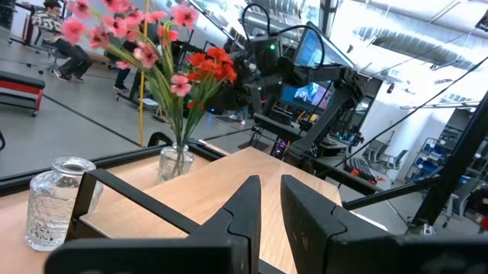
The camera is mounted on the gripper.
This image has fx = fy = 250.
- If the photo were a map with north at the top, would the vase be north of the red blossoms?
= no
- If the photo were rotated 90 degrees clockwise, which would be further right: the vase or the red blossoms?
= the red blossoms
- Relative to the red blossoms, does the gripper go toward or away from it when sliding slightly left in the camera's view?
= toward
